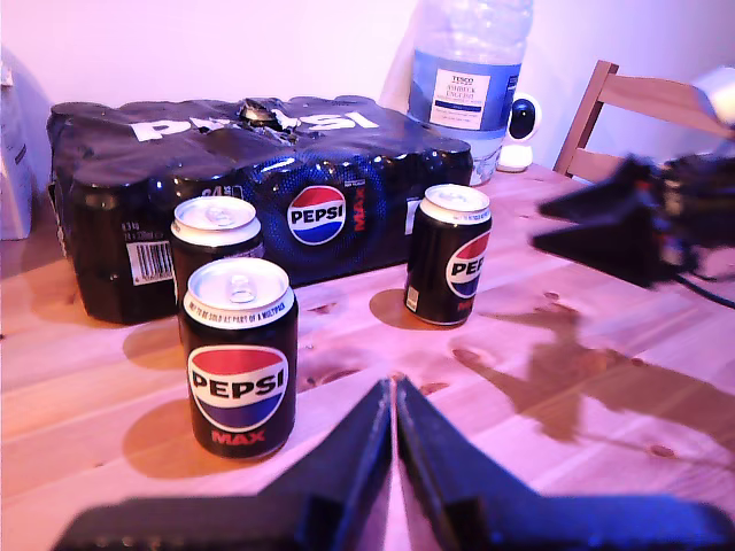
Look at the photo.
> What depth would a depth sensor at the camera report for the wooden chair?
869 millimetres.
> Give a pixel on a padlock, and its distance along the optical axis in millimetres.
The camera can't see the padlock from here.
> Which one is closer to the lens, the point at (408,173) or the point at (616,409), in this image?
The point at (616,409).
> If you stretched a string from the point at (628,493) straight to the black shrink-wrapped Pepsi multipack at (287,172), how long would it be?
348 millimetres.
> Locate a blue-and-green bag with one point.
The camera can't see the blue-and-green bag from here.
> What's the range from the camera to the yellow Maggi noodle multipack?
No yellow Maggi noodle multipack in view, so I can't say.
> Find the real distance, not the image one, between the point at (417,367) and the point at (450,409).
49 millimetres.
